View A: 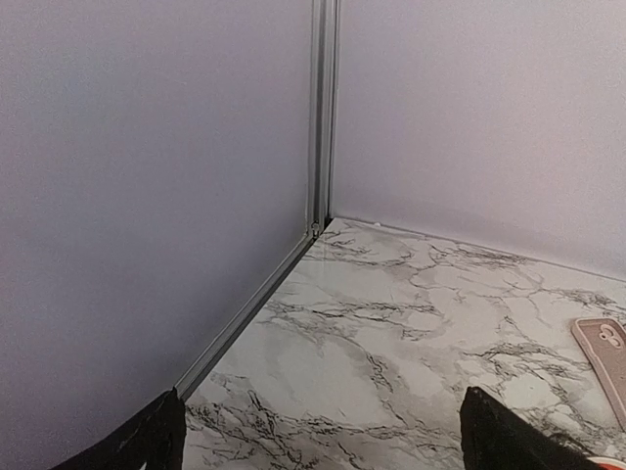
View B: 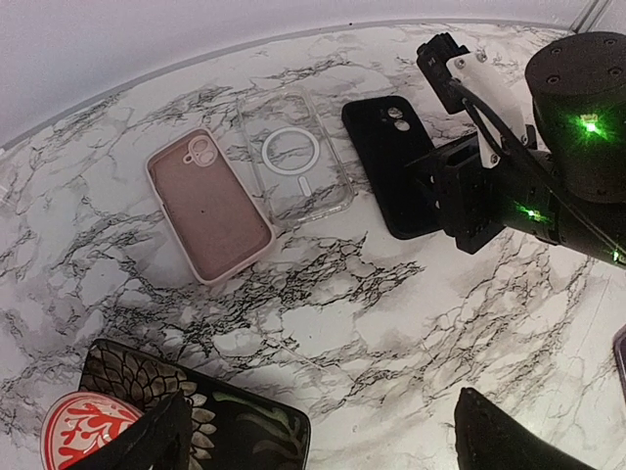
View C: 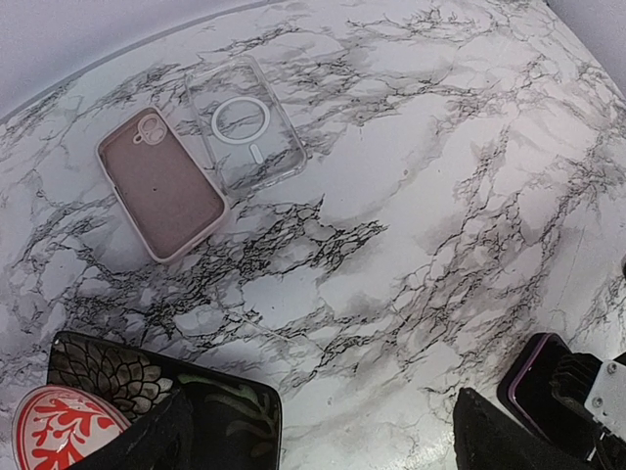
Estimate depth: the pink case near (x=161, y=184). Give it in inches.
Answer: 10.3
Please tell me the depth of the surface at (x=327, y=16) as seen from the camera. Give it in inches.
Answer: 13.4
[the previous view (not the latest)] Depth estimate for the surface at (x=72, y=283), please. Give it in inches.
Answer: 10.2
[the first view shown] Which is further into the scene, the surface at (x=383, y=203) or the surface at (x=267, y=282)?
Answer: surface at (x=383, y=203)
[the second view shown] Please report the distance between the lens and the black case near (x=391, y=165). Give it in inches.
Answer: 11.7
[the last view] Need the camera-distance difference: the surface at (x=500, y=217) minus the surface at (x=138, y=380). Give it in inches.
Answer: 2.8
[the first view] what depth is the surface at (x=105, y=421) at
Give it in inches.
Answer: 7.5
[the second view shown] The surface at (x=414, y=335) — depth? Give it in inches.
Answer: 10.0
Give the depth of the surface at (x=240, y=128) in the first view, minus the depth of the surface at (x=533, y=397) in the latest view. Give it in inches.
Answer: 3.9
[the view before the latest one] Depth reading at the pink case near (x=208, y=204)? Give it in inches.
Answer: 11.2
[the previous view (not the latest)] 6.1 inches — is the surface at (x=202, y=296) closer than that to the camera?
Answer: no
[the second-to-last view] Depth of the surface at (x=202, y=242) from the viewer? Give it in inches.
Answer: 10.8
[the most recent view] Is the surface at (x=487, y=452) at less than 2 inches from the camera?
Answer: no
